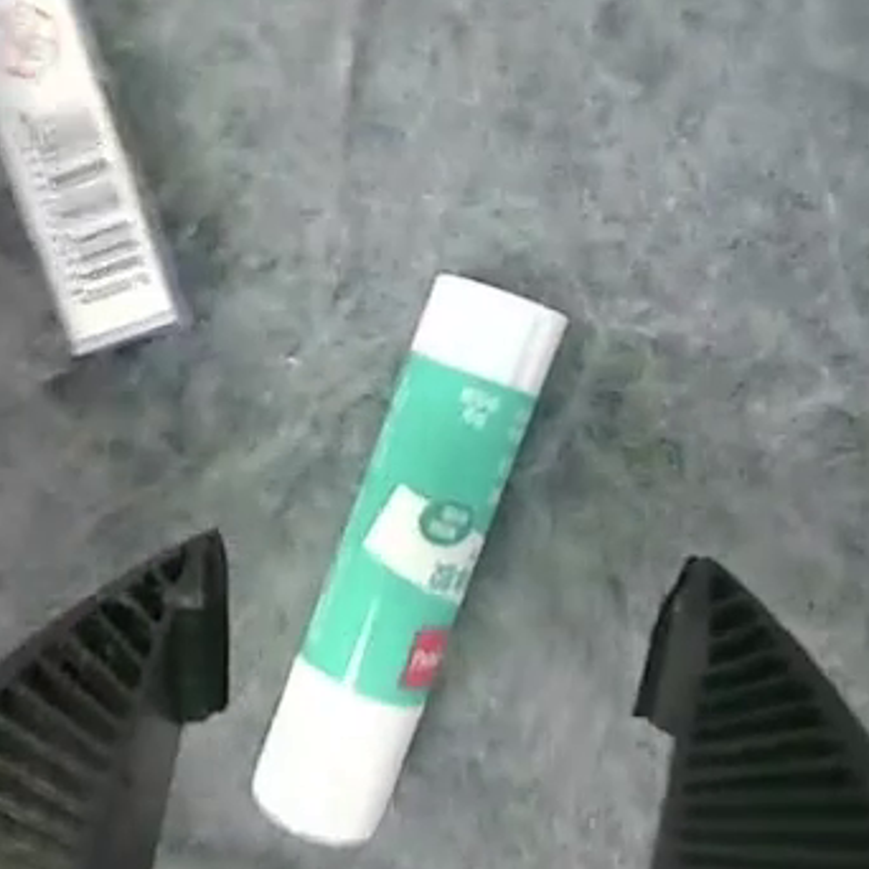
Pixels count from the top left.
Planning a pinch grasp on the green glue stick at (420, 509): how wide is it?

About 0.8 inches.

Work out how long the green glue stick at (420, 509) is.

About 3.5 inches.

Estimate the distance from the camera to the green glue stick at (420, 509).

About 6.9 inches.

